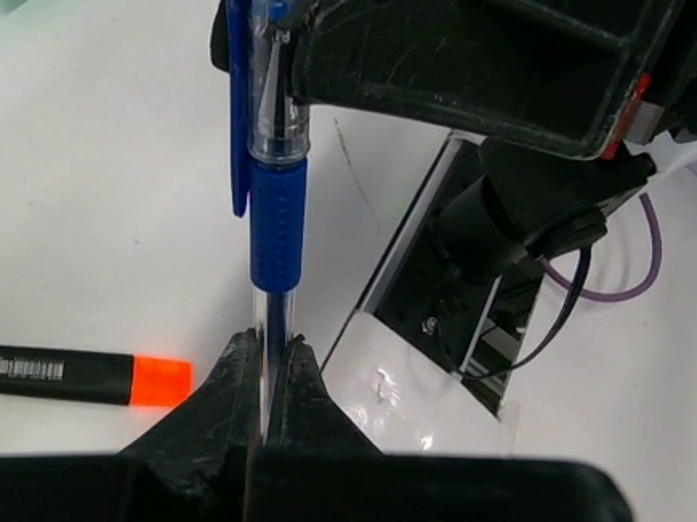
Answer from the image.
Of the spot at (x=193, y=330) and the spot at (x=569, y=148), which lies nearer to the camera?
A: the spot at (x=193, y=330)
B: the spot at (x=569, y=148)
B
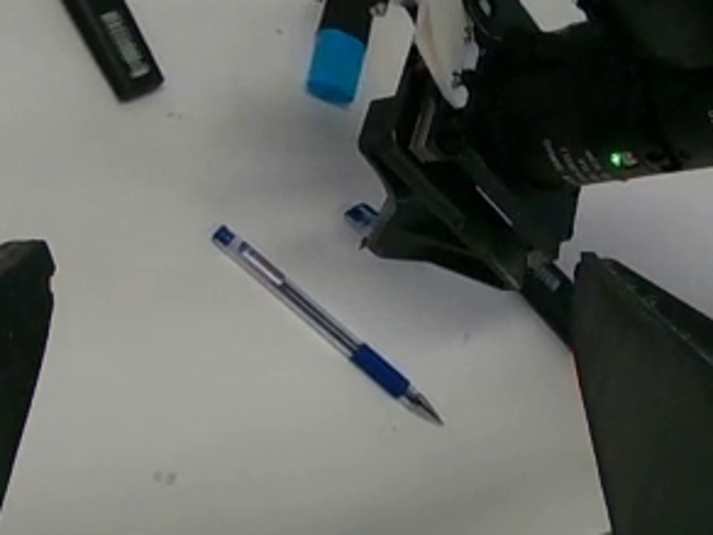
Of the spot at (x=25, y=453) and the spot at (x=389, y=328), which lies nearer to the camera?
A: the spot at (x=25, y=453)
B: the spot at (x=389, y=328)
A
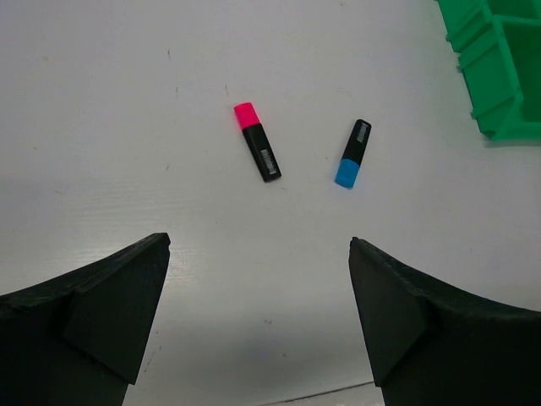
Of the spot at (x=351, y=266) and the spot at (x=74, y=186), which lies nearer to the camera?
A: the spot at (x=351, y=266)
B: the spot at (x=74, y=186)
A
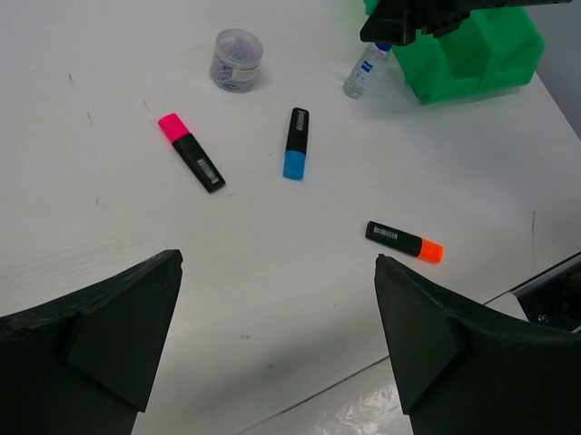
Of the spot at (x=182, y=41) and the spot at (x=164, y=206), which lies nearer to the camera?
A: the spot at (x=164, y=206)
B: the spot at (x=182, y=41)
A
